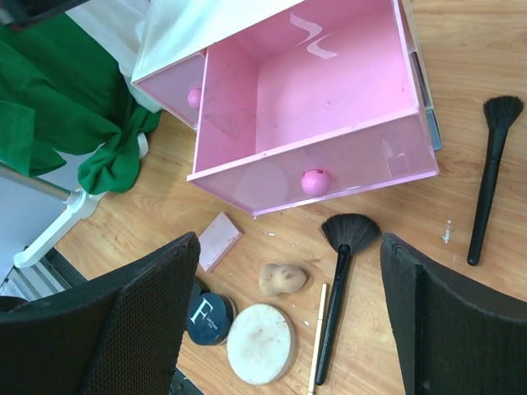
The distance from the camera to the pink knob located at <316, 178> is 22.5 centimeters.
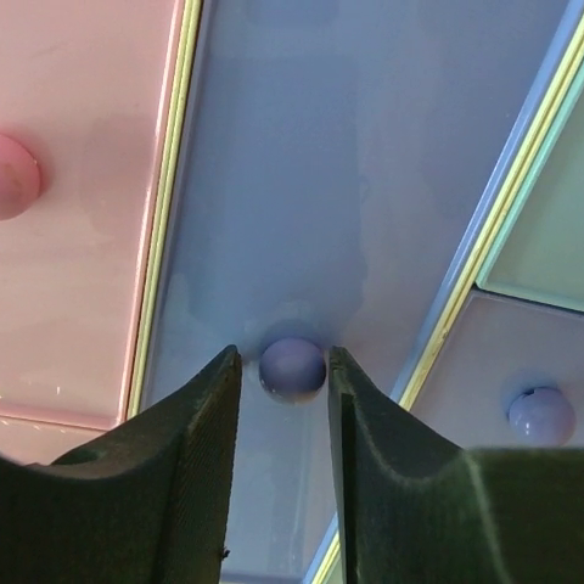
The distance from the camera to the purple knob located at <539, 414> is 15.9 centimeters.
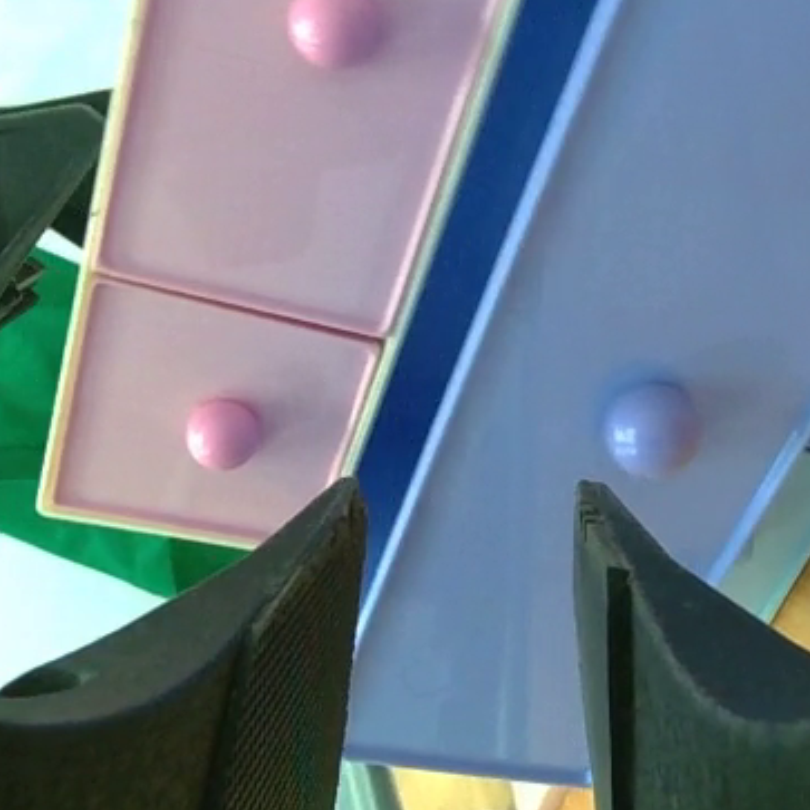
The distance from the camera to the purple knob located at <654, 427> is 18.9 centimeters.
